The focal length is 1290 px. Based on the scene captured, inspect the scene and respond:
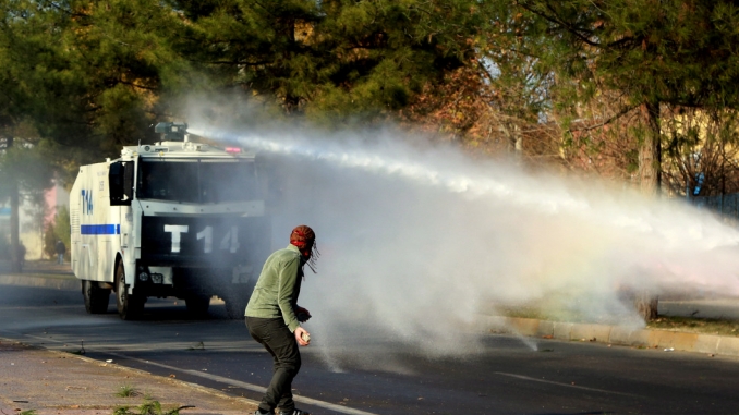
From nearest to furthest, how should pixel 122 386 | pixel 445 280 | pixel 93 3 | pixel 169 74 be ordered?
pixel 122 386, pixel 445 280, pixel 169 74, pixel 93 3

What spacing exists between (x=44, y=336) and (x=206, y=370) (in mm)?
5698

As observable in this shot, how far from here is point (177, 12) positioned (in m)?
29.8

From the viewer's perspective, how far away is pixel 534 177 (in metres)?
25.4

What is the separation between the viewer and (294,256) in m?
9.55

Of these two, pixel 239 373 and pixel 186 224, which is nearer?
pixel 239 373

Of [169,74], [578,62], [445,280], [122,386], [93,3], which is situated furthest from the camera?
[93,3]

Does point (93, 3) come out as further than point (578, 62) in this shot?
Yes

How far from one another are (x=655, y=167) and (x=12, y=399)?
12054mm

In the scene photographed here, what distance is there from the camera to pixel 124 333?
63.0 feet

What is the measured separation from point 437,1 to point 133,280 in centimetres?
693

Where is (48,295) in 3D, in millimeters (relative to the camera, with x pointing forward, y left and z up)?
(32287, 8104, -2227)

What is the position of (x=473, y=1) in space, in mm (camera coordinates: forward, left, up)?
(18548, -1482, 2936)

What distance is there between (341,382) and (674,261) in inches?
308

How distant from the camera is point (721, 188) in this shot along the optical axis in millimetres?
33416

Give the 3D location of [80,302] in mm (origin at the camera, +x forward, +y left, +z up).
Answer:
(28918, 6539, -2141)

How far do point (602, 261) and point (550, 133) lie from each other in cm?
1312

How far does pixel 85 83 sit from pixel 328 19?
8505 mm

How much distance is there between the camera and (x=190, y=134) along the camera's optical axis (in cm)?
2555

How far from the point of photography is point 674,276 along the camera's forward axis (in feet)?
62.5

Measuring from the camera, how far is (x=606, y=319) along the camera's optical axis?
20.3 m

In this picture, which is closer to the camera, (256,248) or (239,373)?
(239,373)

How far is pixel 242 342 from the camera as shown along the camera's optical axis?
17.5 meters
